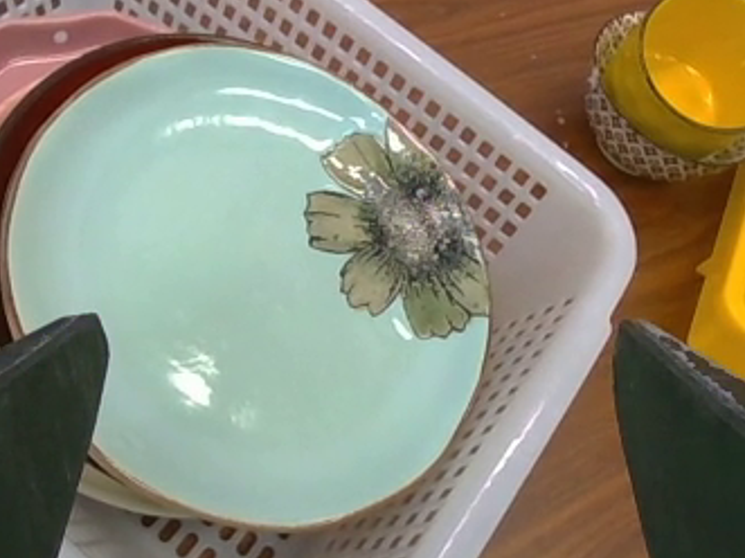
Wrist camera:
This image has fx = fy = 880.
If this image were displayed normally, would the yellow mug show up on the left or right half?
right
Is it true that the yellow mug is anywhere but the left half of the image?
yes
